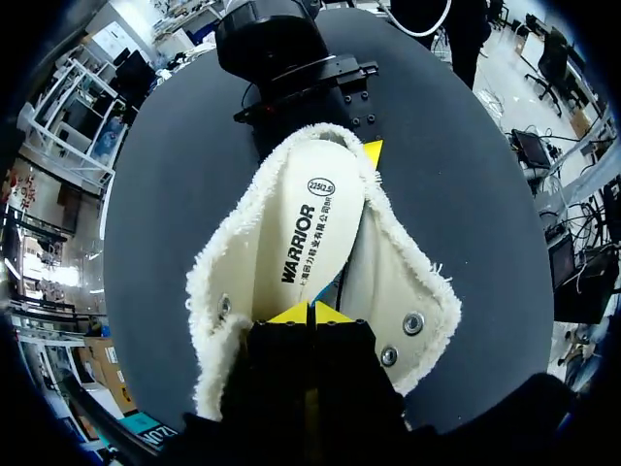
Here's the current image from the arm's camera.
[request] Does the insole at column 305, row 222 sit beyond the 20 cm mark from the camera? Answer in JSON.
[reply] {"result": false}
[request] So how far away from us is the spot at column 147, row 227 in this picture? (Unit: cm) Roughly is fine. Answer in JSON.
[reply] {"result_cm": 22}
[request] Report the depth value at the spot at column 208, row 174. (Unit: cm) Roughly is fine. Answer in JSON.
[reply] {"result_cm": 21}
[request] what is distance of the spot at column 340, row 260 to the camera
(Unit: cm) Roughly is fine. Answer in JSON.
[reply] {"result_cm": 11}
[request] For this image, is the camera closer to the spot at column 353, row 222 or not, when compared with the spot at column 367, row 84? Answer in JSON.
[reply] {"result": true}
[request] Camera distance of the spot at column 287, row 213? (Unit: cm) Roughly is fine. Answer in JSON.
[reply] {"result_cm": 11}
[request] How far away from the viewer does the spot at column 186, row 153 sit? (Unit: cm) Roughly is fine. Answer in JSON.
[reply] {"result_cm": 23}
